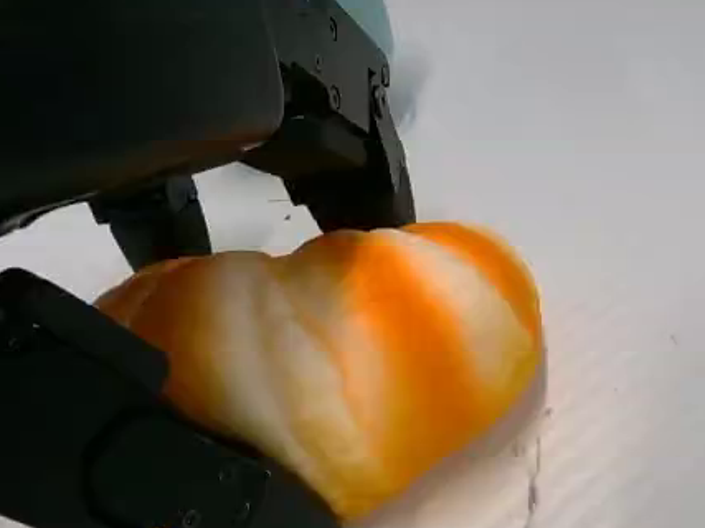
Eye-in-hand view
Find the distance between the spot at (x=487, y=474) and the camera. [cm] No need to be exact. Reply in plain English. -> It's about 14 centimeters away.
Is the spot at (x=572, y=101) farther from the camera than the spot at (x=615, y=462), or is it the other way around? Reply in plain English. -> I think the spot at (x=572, y=101).
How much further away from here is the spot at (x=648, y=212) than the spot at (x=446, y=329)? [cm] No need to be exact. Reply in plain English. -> Roughly 6 centimeters.
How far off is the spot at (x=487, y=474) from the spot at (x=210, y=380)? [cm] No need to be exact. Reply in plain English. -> Somewhere around 6 centimeters.
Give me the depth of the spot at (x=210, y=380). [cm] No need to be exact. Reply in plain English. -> It's 11 centimeters away.
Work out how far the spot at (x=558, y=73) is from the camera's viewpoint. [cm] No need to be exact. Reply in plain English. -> It's roughly 25 centimeters from the lens.
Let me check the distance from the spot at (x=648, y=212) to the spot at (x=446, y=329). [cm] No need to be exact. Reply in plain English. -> Around 9 centimeters, point to point.
